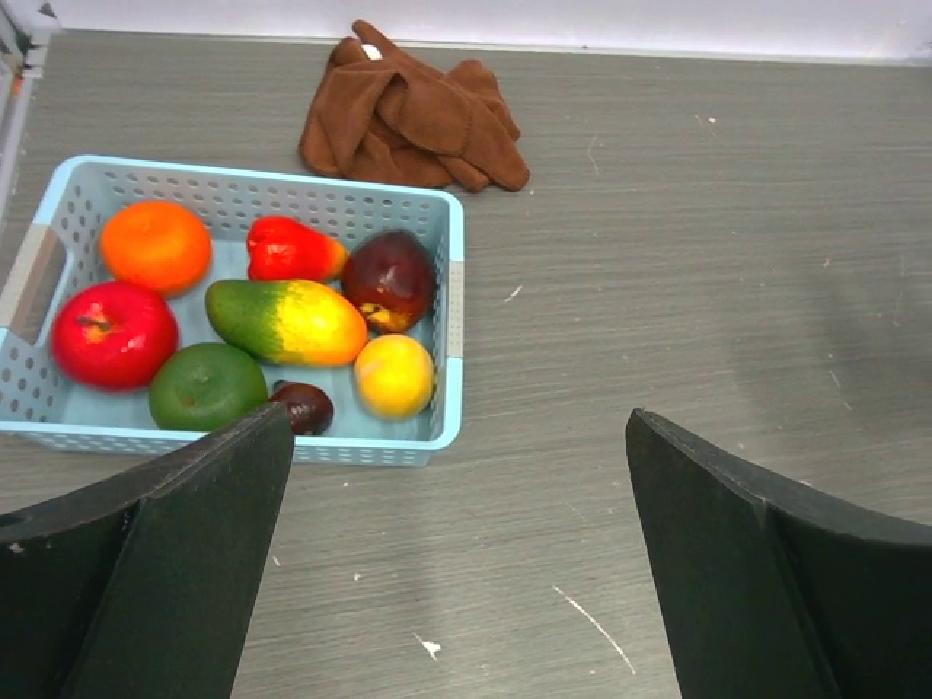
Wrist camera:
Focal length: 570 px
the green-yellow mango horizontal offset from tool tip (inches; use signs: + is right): -5
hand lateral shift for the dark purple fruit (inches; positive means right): -2
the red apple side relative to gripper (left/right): left
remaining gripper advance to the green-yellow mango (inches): 7
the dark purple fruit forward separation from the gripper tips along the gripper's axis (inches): 9
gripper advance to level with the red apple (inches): 7
